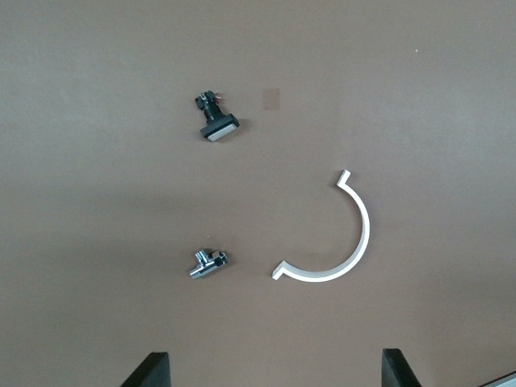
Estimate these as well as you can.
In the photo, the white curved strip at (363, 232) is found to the right of the gripper.
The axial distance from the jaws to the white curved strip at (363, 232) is 0.376 metres.
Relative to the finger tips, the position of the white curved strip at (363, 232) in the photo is higher.
